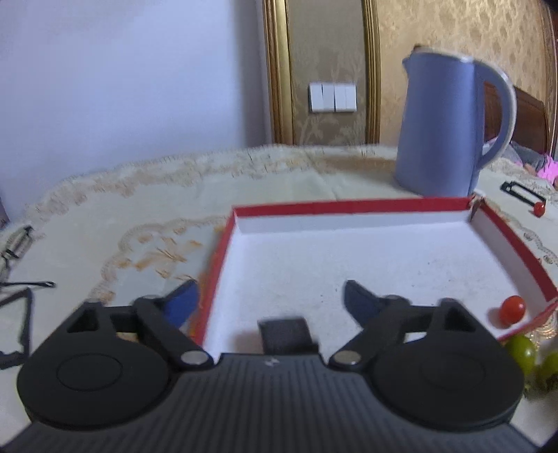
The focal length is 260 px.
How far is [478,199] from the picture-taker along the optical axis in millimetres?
257

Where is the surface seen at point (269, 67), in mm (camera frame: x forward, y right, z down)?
(672, -7, -453)

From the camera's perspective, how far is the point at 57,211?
38.2 centimetres

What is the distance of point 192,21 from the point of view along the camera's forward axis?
2.041ft

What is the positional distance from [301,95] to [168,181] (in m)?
0.526

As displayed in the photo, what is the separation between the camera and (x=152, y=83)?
2.275ft

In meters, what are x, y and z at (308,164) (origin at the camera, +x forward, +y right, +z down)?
(0.474, 0.068, -0.105)

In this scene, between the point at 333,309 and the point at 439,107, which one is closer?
the point at 333,309

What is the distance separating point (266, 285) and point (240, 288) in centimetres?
2.3

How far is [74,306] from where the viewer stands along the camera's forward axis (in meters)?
0.194

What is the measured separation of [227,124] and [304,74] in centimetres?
30.3

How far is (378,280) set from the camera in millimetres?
212

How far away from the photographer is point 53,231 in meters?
0.319

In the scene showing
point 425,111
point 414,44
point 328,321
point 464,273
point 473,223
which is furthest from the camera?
point 414,44

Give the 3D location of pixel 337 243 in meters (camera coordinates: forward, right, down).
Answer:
(0.260, 0.068, 0.023)

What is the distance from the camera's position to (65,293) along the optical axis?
207 millimetres

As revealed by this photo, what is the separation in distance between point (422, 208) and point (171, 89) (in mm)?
789

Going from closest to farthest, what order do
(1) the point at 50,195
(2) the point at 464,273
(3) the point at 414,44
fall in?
(2) the point at 464,273 → (1) the point at 50,195 → (3) the point at 414,44

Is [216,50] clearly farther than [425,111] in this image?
Yes

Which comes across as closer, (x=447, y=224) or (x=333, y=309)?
(x=333, y=309)

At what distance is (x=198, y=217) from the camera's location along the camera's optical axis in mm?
324

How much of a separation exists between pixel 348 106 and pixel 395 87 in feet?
0.897
